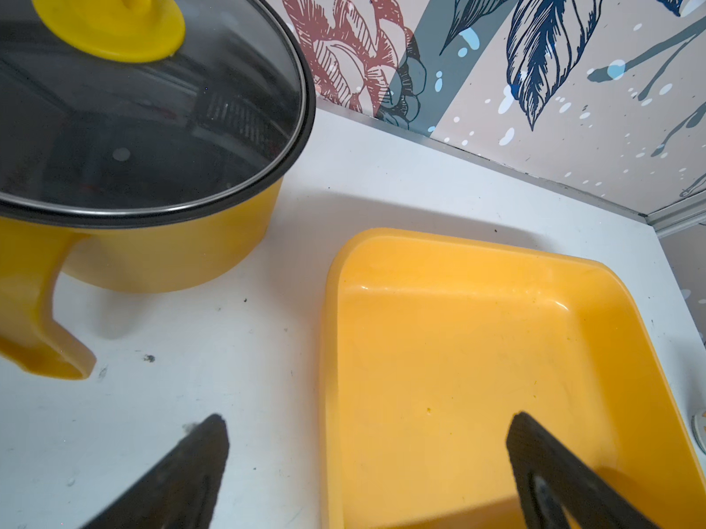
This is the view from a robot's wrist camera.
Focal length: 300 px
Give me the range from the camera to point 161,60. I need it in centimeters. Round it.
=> 13
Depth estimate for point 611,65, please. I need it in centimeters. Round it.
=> 34
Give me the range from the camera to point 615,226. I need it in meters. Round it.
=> 0.50
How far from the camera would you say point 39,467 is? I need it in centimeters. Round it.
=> 17
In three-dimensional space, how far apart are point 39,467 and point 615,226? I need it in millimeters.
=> 732
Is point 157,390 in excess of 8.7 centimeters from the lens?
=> yes
